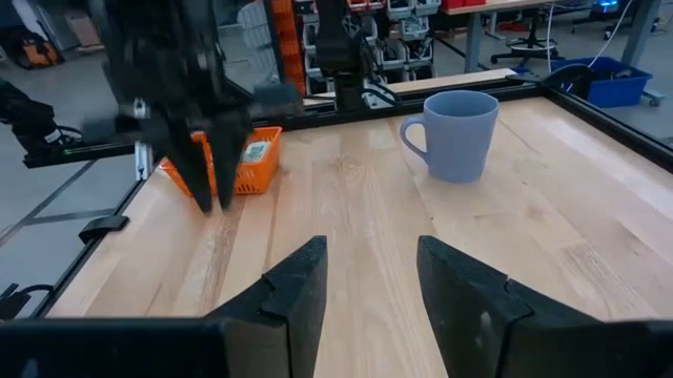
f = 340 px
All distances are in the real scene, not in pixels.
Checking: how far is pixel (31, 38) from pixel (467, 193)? 683.5 centimetres
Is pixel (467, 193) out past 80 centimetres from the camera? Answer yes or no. no
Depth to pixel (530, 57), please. 305.5 centimetres
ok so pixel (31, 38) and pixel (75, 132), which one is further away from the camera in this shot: pixel (31, 38)
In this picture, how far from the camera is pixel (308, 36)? 217.1 centimetres
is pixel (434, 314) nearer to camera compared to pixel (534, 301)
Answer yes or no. no
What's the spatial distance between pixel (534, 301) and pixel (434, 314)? 3.2 centimetres
